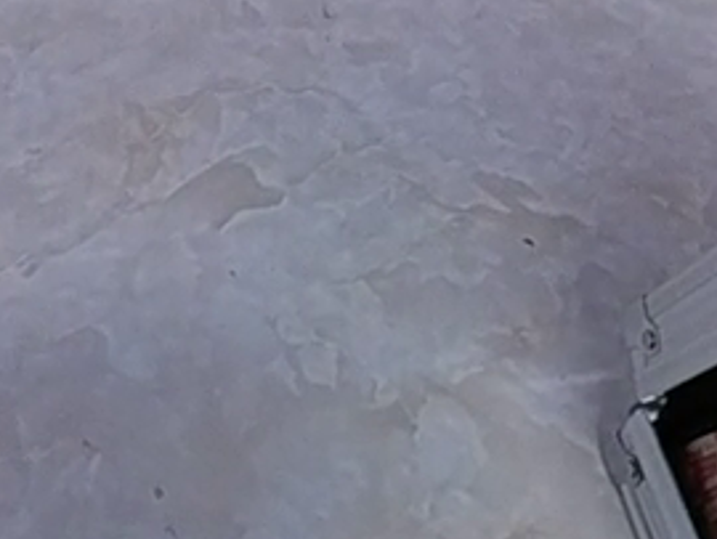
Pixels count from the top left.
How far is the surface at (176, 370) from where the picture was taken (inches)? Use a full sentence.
The camera is separated from the surface at (176, 370) by 12.2 inches.
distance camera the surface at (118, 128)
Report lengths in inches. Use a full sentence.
The z-distance from the camera to the surface at (118, 128) is 14.3 inches.
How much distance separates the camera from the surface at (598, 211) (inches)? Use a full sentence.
The surface at (598, 211) appears at a camera distance of 15.0 inches.
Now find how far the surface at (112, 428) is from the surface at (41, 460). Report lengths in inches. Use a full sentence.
The distance of the surface at (41, 460) from the surface at (112, 428) is about 1.0 inches.
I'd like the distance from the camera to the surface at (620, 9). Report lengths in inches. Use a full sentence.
As far as I can tell, the surface at (620, 9) is 18.3 inches from the camera.
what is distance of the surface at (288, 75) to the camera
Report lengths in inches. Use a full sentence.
The surface at (288, 75) lies at roughly 15.5 inches from the camera.
